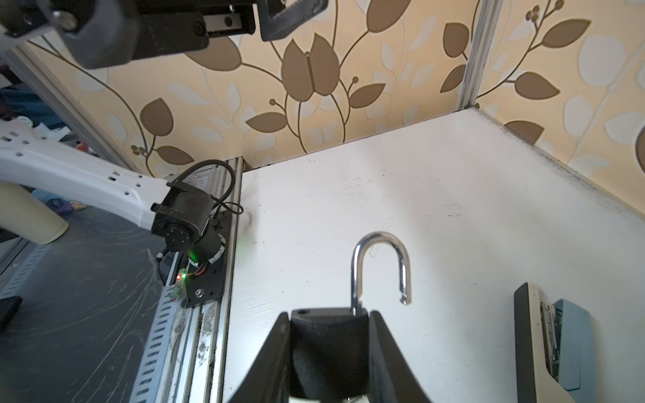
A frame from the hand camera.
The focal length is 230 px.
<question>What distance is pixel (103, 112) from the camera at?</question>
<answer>Roughly 541 millimetres</answer>
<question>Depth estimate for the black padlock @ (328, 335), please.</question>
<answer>Roughly 82 millimetres</answer>
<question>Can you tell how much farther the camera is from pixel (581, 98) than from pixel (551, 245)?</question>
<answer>Roughly 77 millimetres</answer>
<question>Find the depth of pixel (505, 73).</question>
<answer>Roughly 591 millimetres</answer>
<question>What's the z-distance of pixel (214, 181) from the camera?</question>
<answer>Roughly 619 millimetres</answer>
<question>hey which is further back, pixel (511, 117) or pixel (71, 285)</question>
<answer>Pixel (511, 117)</answer>
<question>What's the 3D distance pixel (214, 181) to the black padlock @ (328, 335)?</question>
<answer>Roughly 629 millimetres</answer>
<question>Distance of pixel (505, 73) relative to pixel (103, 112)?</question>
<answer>Roughly 1011 millimetres</answer>
